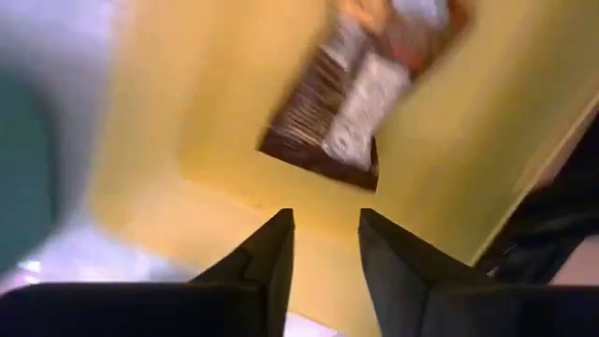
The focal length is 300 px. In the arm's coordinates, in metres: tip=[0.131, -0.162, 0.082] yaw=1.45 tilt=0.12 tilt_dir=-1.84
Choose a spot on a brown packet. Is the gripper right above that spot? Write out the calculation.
Brown packet: pixel (360, 89)
Where the gripper would land: (334, 159)
Error right in the picture ≈ 0.013 m
Error up in the picture ≈ 0.041 m
Picture right, in the arm's axes = (cos(yaw), sin(yaw)) = (cos(1.45), sin(1.45)) = (0.121, 0.993)
Picture up, in the arm's axes = (-sin(yaw), cos(yaw)) = (-0.993, 0.121)
Move = error right × picture right + error up × picture up = 0.013 × (0.121, 0.993) + 0.041 × (-0.993, 0.121) = (-0.039, 0.018) m
Goal = tip + move = (0.131, -0.162) + (-0.039, 0.018) = (0.092, -0.144) m
Length of the move = √((-0.039)² + 0.018²) = 0.043 m
Lined up (within 0.02 m)? 0.043 ≥ 0.02, so no
